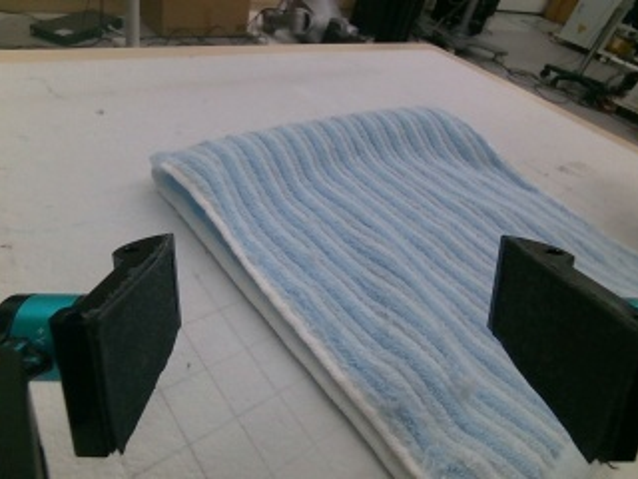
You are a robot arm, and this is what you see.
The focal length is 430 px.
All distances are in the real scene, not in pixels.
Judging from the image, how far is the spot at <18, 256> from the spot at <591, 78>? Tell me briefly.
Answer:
approx 395 centimetres
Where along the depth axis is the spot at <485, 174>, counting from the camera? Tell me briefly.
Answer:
Estimated at 37 centimetres.
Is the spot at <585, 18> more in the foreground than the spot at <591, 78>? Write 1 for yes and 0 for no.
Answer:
0
